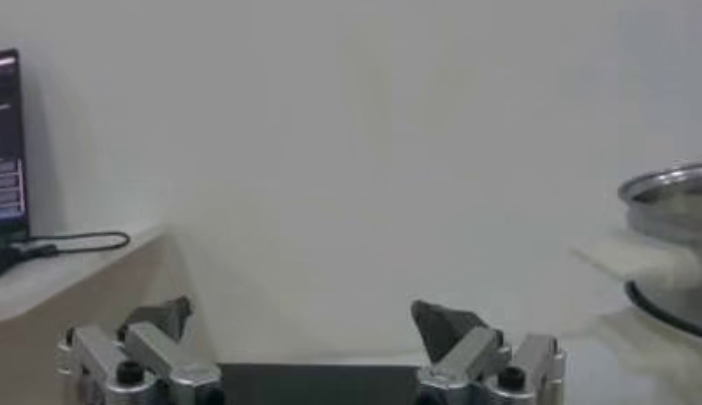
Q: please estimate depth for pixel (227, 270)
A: 76.8 cm
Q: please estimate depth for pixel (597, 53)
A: 69.9 cm
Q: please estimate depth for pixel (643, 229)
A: 40.8 cm
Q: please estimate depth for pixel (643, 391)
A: 59.7 cm
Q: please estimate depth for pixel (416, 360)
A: 72.9 cm
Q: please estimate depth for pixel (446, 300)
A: 74.7 cm
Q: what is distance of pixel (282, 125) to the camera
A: 73.9 cm
